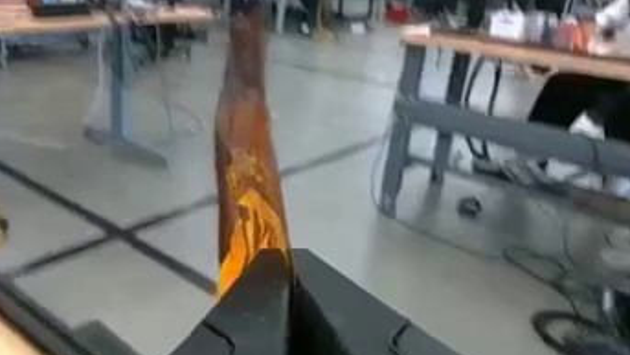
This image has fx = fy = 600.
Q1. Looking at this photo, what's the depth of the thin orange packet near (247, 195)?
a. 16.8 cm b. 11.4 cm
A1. b

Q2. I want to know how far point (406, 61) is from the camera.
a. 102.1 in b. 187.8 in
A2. a

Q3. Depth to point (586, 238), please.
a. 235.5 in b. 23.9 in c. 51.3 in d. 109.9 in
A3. d

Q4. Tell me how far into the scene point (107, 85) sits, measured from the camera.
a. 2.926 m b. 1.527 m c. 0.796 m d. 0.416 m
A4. a

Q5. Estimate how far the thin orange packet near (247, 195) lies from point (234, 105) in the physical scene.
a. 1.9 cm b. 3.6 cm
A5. a

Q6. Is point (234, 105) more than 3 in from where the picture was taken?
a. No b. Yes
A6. b

